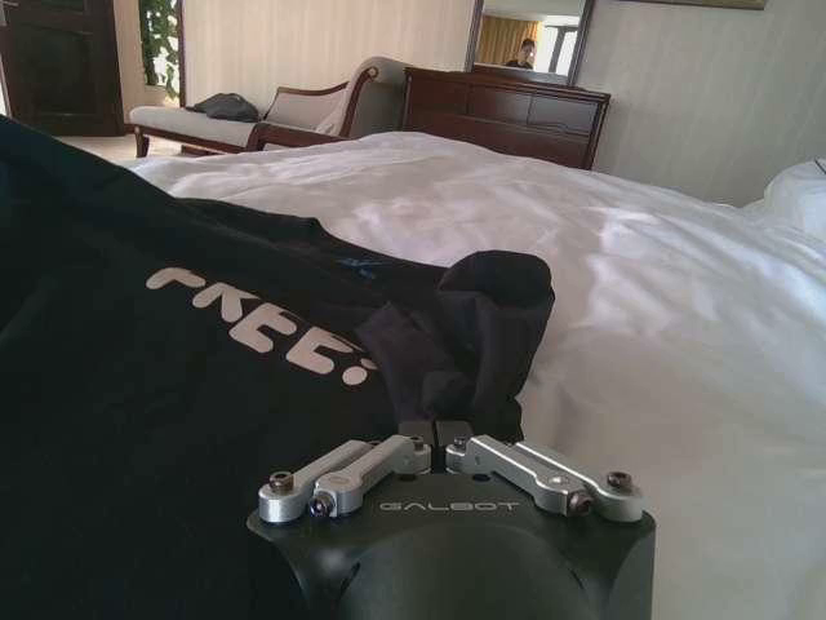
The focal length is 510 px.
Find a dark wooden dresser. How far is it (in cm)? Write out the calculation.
Position in the image: (529, 119)
Edge pixels: (407, 95), (600, 132)
Size in pixels = sqrt((600 - 407)**2 + (132 - 95)**2) = 197 px
Real size ~ 112.7 cm
Distance from the camera = focal length * real size / size in pixels = 510 * 112.7 / 197 = 291.8 cm
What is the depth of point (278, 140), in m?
1.734
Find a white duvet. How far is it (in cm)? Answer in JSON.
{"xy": [678, 375], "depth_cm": 34.8}
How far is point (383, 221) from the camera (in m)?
0.577
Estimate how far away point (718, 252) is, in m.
0.627
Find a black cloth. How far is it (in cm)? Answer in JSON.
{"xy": [227, 106], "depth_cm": 344.7}
